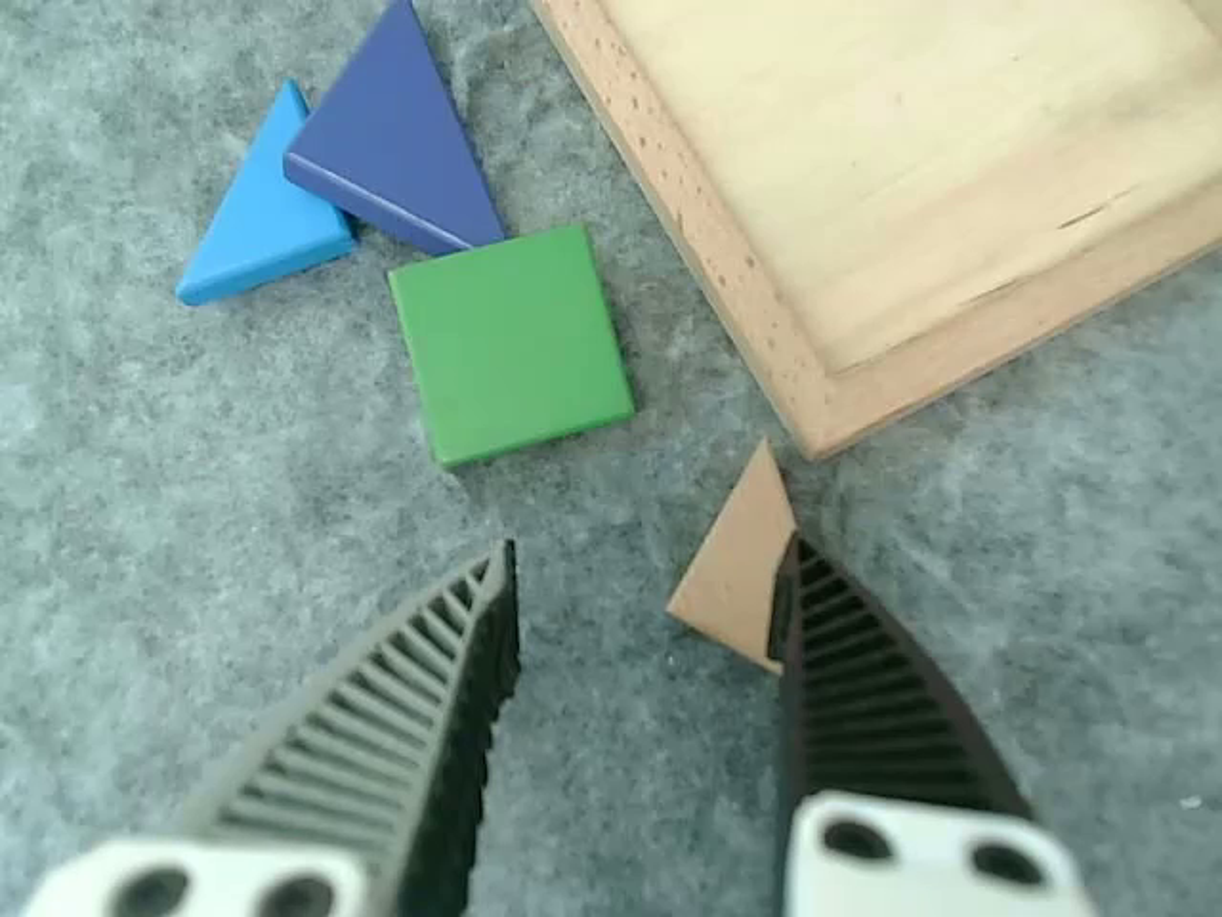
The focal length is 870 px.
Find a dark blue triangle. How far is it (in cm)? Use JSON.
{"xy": [384, 151], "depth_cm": 14.5}
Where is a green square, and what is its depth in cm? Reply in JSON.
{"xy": [506, 323], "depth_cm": 13.2}
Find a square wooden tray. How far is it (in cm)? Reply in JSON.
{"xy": [902, 190], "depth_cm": 14.7}
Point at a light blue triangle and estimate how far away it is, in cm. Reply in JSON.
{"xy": [273, 230], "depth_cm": 14.7}
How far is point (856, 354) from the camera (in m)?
0.14
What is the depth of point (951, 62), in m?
0.15
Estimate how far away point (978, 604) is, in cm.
13.7
